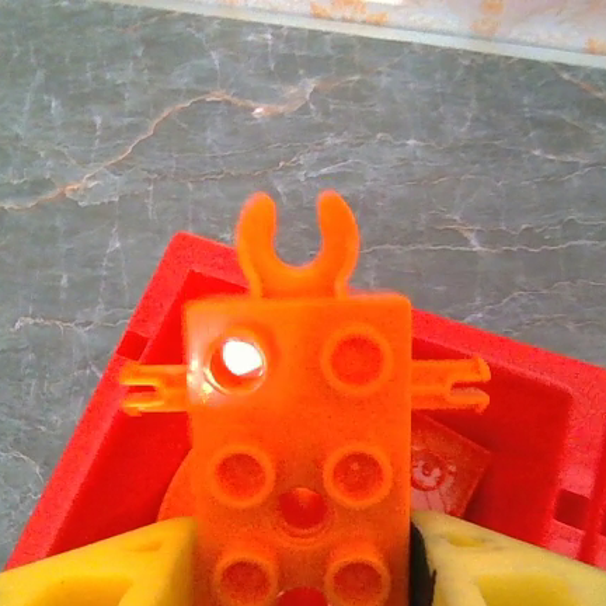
How does the arm need to move the fingertips, in the gripper frame, to reach the orange clip brick at (303, 382)?
[1] 0.0cm right / 3.2cm up / 0.2cm back [2] 0.0cm right / 3.2cm down / 0.2cm back

1

